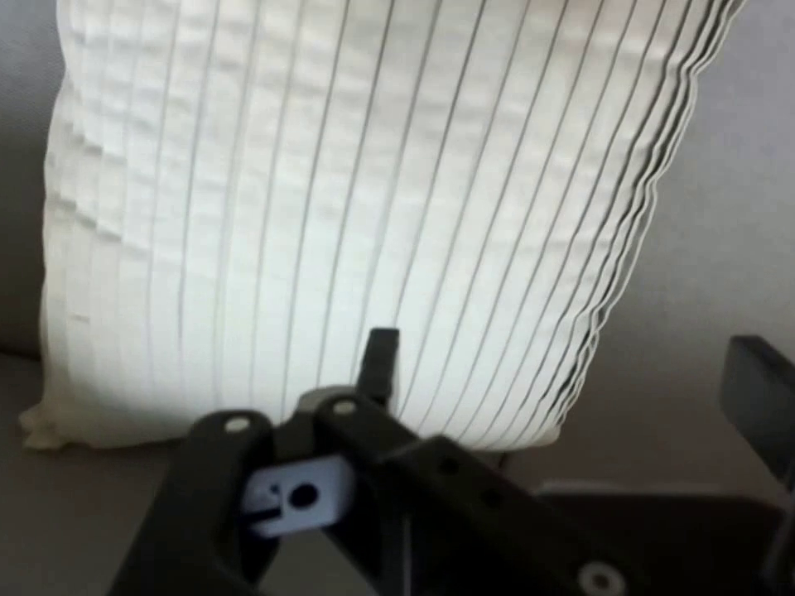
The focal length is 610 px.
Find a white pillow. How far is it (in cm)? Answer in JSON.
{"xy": [286, 208], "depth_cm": 23.0}
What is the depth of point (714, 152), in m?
0.376
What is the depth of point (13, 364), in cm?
33.3
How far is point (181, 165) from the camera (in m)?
0.224
